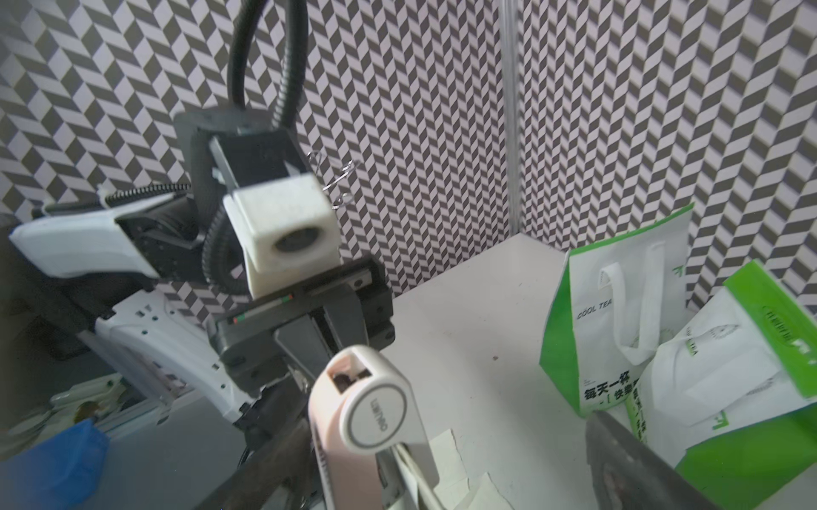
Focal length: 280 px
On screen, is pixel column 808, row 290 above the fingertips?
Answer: Yes.
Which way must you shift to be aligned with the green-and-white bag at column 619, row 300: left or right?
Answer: Right.
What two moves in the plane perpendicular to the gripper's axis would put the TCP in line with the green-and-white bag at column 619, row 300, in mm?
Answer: 248 millimetres to the right, 120 millimetres down.
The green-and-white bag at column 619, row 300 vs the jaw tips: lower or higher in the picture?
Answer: Higher.
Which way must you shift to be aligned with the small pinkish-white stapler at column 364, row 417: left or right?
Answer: Left.
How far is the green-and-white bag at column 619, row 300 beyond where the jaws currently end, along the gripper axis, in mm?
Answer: 260 millimetres.
